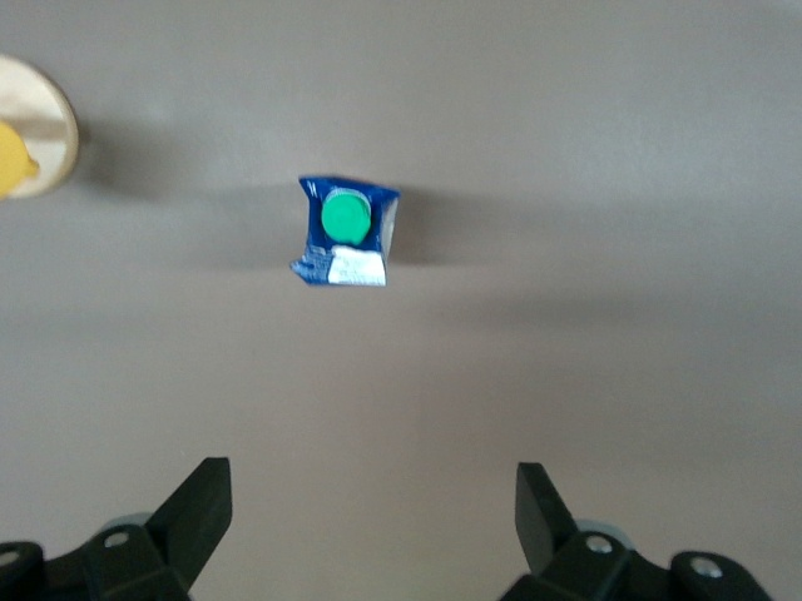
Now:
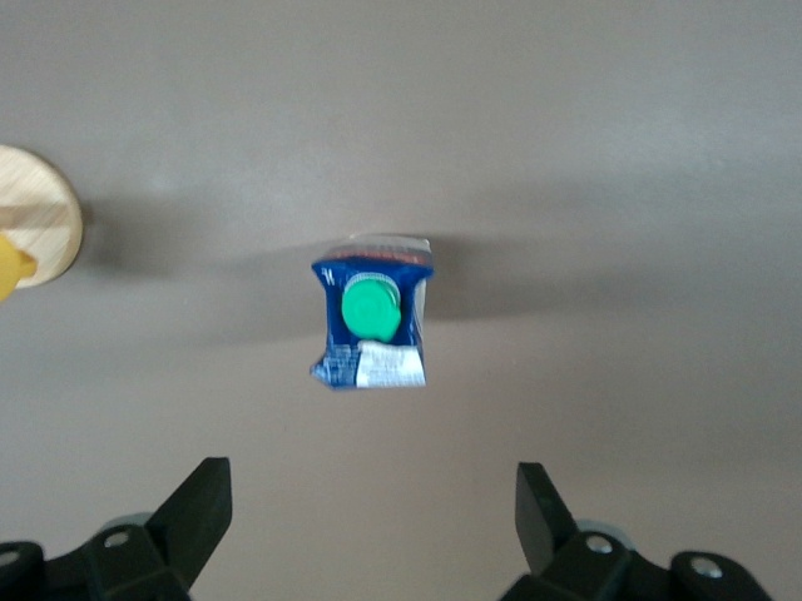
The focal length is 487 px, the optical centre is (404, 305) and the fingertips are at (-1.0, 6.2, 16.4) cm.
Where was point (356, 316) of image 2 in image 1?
[333, 222]
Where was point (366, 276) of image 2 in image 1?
[344, 191]
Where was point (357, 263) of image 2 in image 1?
[337, 181]
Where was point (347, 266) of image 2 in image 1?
[329, 182]
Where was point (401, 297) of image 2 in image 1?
[372, 211]
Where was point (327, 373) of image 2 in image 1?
[305, 269]
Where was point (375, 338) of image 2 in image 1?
[347, 243]
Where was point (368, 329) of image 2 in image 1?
[342, 234]
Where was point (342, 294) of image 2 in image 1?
[323, 205]
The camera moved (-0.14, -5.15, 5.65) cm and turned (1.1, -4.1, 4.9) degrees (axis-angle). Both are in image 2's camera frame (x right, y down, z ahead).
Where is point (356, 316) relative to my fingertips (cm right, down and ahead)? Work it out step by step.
Same point in image 1: (333, 222)
Lens distortion: small
Corrected for the turn = (333, 222) rotated by (-1.1, 4.1, -4.9) degrees = (362, 237)
Disparity in y = 237 - 316 = -79 px
Pixels from centre = 237 - 305 = -68 px
Depth = (focal length * move down - pixels from centre * move ahead) / disparity = (487 * (-5.15) - (-68) * 5.65) / (-79) = (-2508.05 - (-384.2)) / (-79) = -2123.85 / (-79) = 26.9 cm
Right of the camera = (x - centre x) * depth / focal length = (356 - 404) * 26.9 / 487 = -2.7 cm
Down from the camera = (y - centre y) * depth / focal length = (316 - 305) * 26.9 / 487 = 0.6 cm
Offset = (right, down, depth) - fingertips = (-2.7, 0.6, 26.9) - (-1.0, 6.2, 16.4) = (-1.7, -5.6, 10.5) cm
If I closed now, would that point be between the fingertips? no
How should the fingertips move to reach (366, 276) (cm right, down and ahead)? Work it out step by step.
Same point in image 1: (344, 191)
Lens distortion: small
Corrected for the turn = (344, 191) rotated by (-1.1, 4.1, -4.9) degrees = (370, 206)
Disparity in y = 206 - 276 = -70 px
Pixels from centre = 206 - 305 = -99 px
Depth = (focal length * move down - pixels from centre * move ahead) / disparity = (487 * (-5.15) - (-99) * 5.65) / (-70) = (-2508.05 - (-559.35)) / (-70) = -1948.7 / (-70) = 27.8 cm
Right of the camera = (x - centre x) * depth / focal length = (366 - 404) * 27.8 / 487 = -2.2 cm
Down from the camera = (y - centre y) * depth / focal length = (276 - 305) * 27.8 / 487 = -1.7 cm
Offset = (right, down, depth) - fingertips = (-2.2, -1.7, 27.8) - (-1.0, 6.2, 16.4) = (-1.2, -7.9, 11.4) cm
If I closed now, would that point be between the fingertips? no
